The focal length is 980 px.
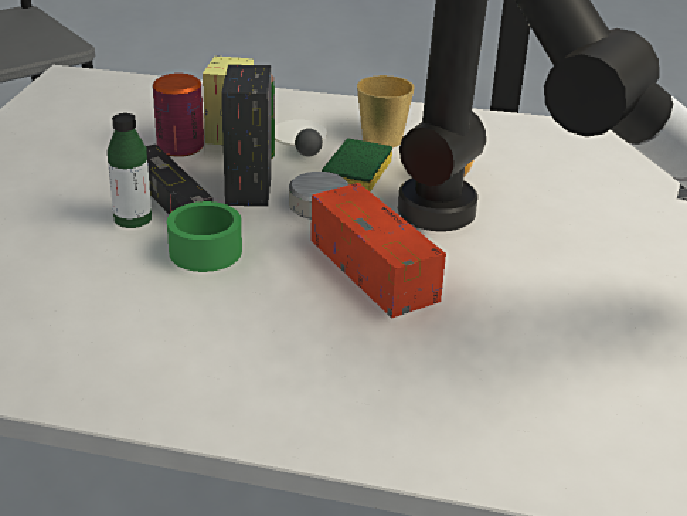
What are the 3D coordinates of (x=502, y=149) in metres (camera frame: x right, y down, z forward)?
(0.247, -0.170, 1.556)

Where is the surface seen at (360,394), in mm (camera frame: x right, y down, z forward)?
(18, 146, 1056)

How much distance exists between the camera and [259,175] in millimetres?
1355

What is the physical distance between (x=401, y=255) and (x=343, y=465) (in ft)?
0.94

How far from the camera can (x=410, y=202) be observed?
4.392 ft

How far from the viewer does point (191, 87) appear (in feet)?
4.77

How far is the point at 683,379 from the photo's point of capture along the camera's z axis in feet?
3.61

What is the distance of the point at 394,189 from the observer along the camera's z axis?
1.44 m

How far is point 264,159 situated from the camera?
134.2cm

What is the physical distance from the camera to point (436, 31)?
1222mm

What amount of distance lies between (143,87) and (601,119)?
3.227 ft

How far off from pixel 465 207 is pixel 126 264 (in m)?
0.46

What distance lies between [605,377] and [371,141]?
23.41 inches

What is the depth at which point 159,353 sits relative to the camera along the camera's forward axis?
1099 mm

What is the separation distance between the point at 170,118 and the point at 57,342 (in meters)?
0.47

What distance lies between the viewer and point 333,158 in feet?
4.79

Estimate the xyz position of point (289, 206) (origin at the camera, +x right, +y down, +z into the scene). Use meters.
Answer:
(-0.076, -0.072, 1.375)

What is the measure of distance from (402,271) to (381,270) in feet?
0.10
